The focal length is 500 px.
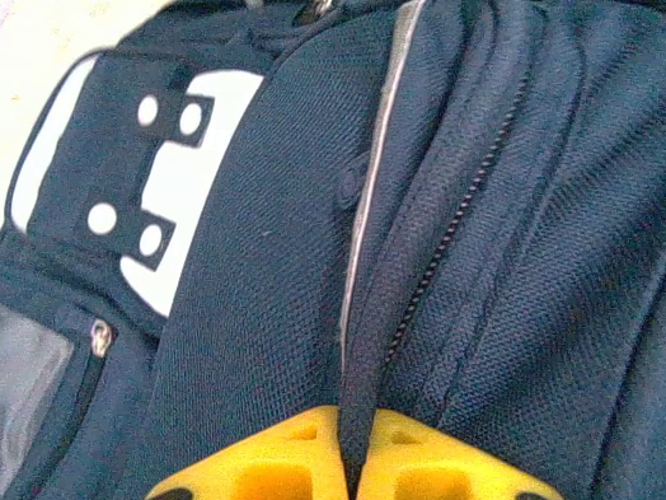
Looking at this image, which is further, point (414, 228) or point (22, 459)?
point (22, 459)

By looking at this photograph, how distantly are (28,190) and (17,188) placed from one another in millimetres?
11

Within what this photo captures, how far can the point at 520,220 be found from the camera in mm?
111

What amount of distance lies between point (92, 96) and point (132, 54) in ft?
0.116

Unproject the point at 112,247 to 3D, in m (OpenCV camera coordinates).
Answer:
(-0.118, -0.001, 0.271)

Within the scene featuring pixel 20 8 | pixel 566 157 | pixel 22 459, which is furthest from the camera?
pixel 20 8

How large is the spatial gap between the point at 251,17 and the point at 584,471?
0.252m

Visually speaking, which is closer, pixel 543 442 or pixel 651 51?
pixel 543 442

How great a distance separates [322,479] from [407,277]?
43 millimetres

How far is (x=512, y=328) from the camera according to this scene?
0.104 metres

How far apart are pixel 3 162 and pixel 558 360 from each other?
1.597ft

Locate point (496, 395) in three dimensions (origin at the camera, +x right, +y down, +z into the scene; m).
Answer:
(0.034, 0.030, 0.101)

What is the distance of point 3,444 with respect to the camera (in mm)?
257

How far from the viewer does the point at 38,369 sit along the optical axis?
0.269m

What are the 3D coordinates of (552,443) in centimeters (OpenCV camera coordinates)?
(4.2, 3.7, 9.4)

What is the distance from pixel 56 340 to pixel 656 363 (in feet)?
0.913

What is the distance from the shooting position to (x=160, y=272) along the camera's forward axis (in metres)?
0.243

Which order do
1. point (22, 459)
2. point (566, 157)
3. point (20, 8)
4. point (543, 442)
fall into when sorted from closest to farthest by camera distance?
point (543, 442)
point (566, 157)
point (22, 459)
point (20, 8)

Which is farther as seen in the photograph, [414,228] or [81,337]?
[81,337]

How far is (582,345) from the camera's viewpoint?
100mm

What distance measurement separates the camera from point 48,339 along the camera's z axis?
0.275 m

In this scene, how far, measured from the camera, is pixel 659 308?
9.9 centimetres

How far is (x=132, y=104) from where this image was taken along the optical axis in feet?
0.940
